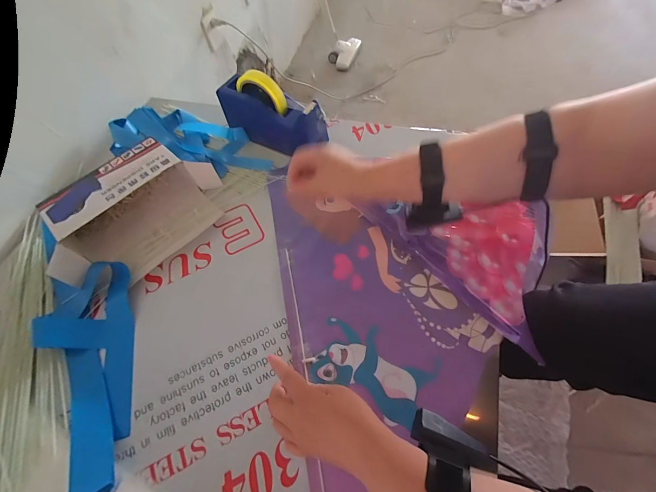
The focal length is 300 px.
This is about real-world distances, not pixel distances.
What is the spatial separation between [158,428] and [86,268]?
26.9 centimetres

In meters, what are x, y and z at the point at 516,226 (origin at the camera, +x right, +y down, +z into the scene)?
(0.290, -0.030, 0.462)

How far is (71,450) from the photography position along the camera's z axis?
1.176ft

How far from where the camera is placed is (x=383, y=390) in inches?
14.64

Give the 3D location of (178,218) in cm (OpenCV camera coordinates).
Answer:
(-25.9, -4.7, 52.3)

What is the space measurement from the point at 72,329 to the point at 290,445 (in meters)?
0.348

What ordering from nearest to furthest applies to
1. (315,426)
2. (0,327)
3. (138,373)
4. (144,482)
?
1. (315,426)
2. (144,482)
3. (138,373)
4. (0,327)

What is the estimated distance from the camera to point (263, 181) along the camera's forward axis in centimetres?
55.5

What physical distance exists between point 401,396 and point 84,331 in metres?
0.444

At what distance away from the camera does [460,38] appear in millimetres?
1521

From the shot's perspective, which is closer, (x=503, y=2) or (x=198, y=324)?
(x=198, y=324)

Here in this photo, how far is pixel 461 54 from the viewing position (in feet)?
4.826

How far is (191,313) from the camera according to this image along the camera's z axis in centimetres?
44.6

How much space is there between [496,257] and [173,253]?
50.2 centimetres

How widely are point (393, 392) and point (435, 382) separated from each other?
53 mm

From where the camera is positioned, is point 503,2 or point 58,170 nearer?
point 58,170

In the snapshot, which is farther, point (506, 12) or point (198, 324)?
point (506, 12)

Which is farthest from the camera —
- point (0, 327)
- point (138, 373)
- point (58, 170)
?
point (58, 170)

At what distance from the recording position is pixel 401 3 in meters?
1.621

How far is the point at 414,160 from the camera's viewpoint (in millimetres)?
359

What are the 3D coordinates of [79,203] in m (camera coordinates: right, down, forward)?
(-0.381, -0.065, 0.462)

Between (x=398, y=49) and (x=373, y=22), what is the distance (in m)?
0.197

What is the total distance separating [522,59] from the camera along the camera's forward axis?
1.484m
